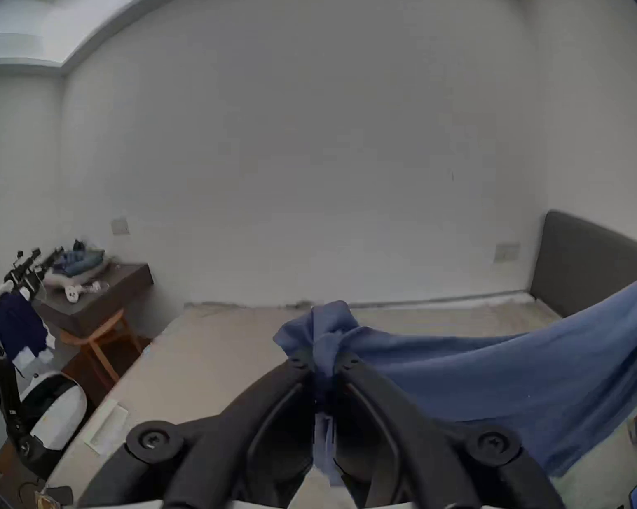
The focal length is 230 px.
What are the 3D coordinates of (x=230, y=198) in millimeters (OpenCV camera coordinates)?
(-401, -253, 998)

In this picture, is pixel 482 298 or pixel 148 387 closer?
pixel 148 387

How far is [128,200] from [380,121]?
4.534ft

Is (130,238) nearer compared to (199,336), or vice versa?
(199,336)

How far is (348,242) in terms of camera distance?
1.028 meters

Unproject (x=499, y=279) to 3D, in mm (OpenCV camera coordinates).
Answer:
(982, 142, 1021)

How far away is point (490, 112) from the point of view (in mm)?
746

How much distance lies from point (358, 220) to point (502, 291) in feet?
3.078

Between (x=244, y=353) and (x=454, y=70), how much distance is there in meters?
1.505

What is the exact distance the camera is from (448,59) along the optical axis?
0.686 m

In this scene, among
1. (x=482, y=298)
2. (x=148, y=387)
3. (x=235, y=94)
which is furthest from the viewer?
(x=482, y=298)

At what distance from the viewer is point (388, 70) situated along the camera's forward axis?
2.458 feet

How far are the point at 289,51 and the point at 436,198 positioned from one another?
0.918 m

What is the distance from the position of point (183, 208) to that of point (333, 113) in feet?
2.734

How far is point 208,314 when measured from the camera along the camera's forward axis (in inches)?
43.46

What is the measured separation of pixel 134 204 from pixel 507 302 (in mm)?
2114

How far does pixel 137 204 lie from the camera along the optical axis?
1043 millimetres

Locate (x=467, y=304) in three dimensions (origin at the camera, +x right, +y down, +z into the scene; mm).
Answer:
(756, 260, 1021)

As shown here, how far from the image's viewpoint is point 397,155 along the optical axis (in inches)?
34.53

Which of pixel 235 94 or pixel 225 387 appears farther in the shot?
pixel 235 94

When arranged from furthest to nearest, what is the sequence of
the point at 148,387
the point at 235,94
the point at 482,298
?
1. the point at 482,298
2. the point at 235,94
3. the point at 148,387

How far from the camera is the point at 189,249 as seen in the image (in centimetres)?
110.9

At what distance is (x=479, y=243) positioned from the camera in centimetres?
96.9
